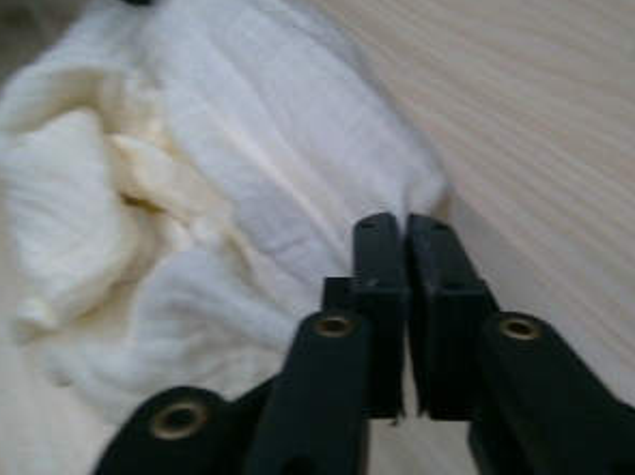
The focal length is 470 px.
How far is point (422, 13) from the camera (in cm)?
23.7
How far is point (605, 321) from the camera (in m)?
0.144
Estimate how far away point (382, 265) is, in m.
0.082
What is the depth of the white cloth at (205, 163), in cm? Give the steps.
Actual span ≈ 15.1 cm
Edge pixels: (26, 343), (337, 32)
Apparent span = √((337 - 26)² + (343 - 32)²) = 440 px
Distance = focal length · actual span / apparent span = 470 · 15.1 / 440 = 16.1 cm
